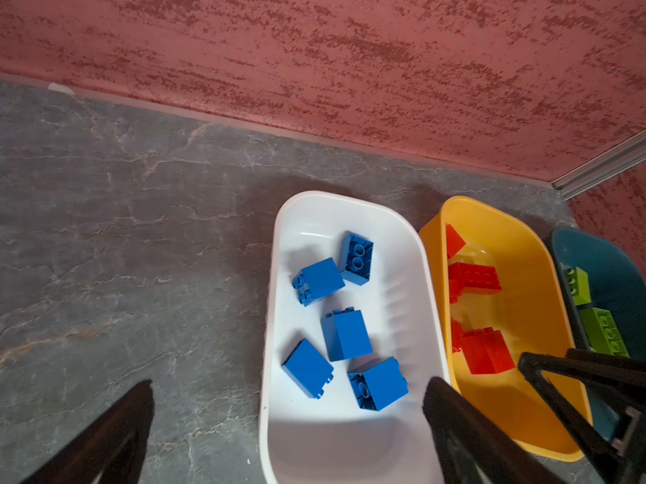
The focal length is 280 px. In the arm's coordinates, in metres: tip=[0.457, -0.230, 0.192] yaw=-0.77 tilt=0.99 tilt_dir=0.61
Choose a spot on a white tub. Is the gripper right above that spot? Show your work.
White tub: at (326, 440)
Going straight down, the gripper lands at: (230, 397)
Error right in the picture ≈ 0.089 m
Error up in the picture ≈ -0.032 m
Picture right, in the arm's axes = (cos(yaw), sin(yaw)) = (cos(-0.77), sin(-0.77)) = (0.718, -0.696)
Picture up, in the arm's axes = (-sin(yaw), cos(yaw)) = (0.696, 0.718)
Move = error right × picture right + error up × picture up = 0.089 × (0.718, -0.696) + (-0.032) × (0.696, 0.718) = (0.042, -0.085) m
New position = tip + move = (0.457, -0.230) + (0.042, -0.085) = (0.499, -0.315) m
Distance to move = √(0.042² + (-0.085)²) = 0.095 m
Lined up (within 0.02 m)? 0.095 ≥ 0.02, so no
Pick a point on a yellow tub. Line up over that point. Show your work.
Yellow tub: at (524, 312)
Going straight down, the gripper lands at: (230, 397)
Error right in the picture ≈ 0.353 m
Error up in the picture ≈ 0.086 m
Picture right, in the arm's axes = (cos(yaw), sin(yaw)) = (cos(-0.77), sin(-0.77)) = (0.718, -0.696)
Picture up, in the arm's axes = (-sin(yaw), cos(yaw)) = (0.696, 0.718)
Move = error right × picture right + error up × picture up = 0.353 × (0.718, -0.696) + 0.086 × (0.696, 0.718) = (0.313, -0.184) m
New position = tip + move = (0.457, -0.230) + (0.313, -0.184) = (0.770, -0.414) m
Distance to move = √(0.313² + (-0.184)²) = 0.363 m
Already lined up (within 0.02 m)? 0.363 ≥ 0.02, so no
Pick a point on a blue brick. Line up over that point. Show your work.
Blue brick: at (348, 342)
Going straight down, the gripper lands at: (230, 397)
Error right in the picture ≈ 0.100 m
Error up in the picture ≈ 0.042 m
Picture right, in the arm's axes = (cos(yaw), sin(yaw)) = (cos(-0.77), sin(-0.77)) = (0.718, -0.696)
Picture up, in the arm's axes = (-sin(yaw), cos(yaw)) = (0.696, 0.718)
Move = error right × picture right + error up × picture up = 0.100 × (0.718, -0.696) + 0.042 × (0.696, 0.718) = (0.101, -0.039) m
New position = tip + move = (0.457, -0.230) + (0.101, -0.039) = (0.558, -0.269) m
Distance to move = √(0.101² + (-0.039)²) = 0.108 m
Already lined up (within 0.02 m)? 0.108 ≥ 0.02, so no
